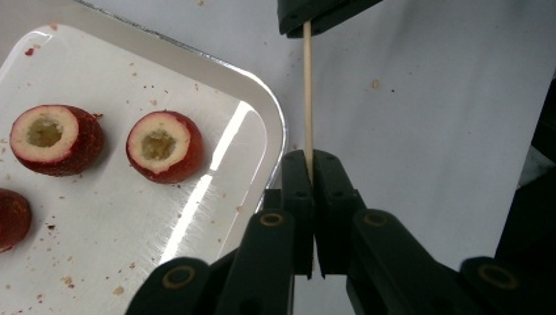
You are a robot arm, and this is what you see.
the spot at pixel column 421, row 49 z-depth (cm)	14.7
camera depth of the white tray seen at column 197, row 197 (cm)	13.1
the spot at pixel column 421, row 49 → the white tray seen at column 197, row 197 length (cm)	13.5
